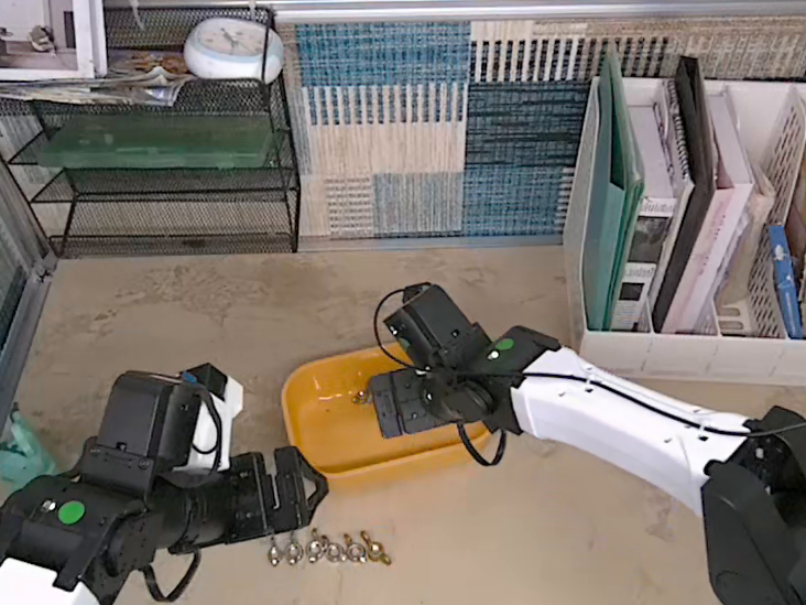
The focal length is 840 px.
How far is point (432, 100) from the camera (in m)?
1.095
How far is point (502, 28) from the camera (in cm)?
101.5
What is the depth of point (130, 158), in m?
0.967
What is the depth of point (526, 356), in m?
0.692
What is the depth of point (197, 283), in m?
1.193
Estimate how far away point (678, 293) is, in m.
0.965
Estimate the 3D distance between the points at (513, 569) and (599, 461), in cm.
33.0
